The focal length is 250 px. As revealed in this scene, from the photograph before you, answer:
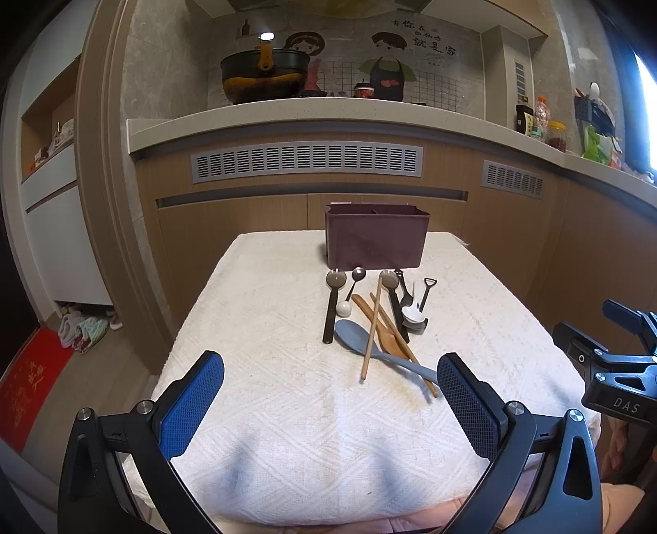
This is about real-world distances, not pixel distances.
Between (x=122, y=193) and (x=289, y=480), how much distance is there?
73.0cm

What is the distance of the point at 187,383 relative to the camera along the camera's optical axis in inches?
3.15

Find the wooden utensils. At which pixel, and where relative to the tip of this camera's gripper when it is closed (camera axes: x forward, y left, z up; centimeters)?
(380,325), offset (19.0, -6.7, -2.7)

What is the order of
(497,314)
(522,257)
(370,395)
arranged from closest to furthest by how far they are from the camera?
(370,395), (497,314), (522,257)

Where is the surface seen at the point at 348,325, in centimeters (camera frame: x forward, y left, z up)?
(30.6, -2.3, -5.8)

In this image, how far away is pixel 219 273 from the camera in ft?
1.447

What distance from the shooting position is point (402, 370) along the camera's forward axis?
0.856 feet

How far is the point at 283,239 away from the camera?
0.588 m

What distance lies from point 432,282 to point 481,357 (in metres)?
0.183

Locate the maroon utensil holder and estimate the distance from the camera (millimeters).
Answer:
(376,236), 429 millimeters

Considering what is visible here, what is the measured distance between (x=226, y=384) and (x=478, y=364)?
29.4 cm

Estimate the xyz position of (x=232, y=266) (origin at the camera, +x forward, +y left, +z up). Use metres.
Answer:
(0.464, 0.187, 0.022)

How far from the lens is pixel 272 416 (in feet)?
0.691

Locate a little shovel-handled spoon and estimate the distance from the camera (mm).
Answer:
[426, 293], 394 mm

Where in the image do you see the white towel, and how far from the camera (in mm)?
(263, 312), 350 mm

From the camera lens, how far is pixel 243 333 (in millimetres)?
312

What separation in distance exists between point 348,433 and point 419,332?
17.1cm

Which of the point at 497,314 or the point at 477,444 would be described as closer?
the point at 477,444

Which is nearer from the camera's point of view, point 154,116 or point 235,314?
point 235,314

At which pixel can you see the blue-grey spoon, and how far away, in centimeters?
(361, 339), 29.1 centimeters

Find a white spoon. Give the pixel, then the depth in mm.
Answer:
(411,313), 328 mm

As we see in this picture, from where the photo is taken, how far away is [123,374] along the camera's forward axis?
0.748 m

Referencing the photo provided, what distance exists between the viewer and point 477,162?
1.830ft
